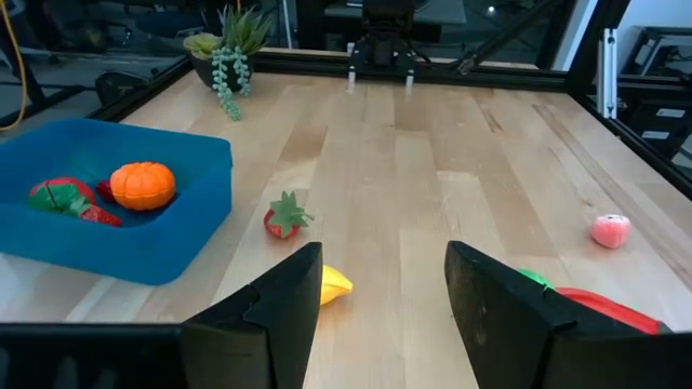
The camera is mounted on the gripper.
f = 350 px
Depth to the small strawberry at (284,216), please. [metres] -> 0.295 m
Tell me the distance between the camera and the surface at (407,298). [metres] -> 0.261 m
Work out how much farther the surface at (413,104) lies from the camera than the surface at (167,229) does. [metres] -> 0.323 m
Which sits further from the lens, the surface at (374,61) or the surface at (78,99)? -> the surface at (78,99)
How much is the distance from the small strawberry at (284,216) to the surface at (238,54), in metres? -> 0.355 m
